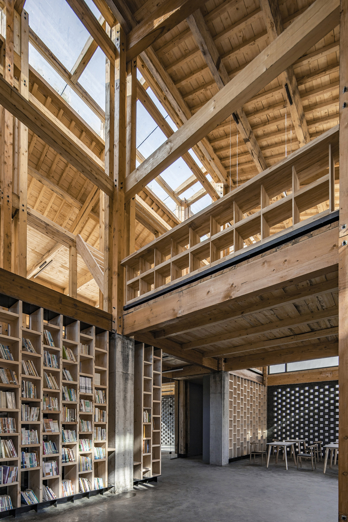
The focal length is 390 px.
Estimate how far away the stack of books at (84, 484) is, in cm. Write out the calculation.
Endpoints: (83, 477), (83, 492)
Physical size: about 20.1 cm
Size in the image = 492 - 477 = 15 px
Distance from the camera = focal length * physical size / size in the image = 390 * 20.1 / 15 = 522.6 cm
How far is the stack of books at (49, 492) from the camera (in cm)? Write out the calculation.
Endpoints: (46, 485), (46, 501)
Physical size: about 18.7 cm
Size in the image = 501 - 485 = 16 px
Distance from the camera = focal length * physical size / size in the image = 390 * 18.7 / 16 = 455.8 cm
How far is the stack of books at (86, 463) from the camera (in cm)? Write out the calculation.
Endpoints: (85, 456), (85, 471)
Physical size: about 20.8 cm
Size in the image = 471 - 456 = 15 px
Distance from the camera = focal length * physical size / size in the image = 390 * 20.8 / 15 = 540.8 cm
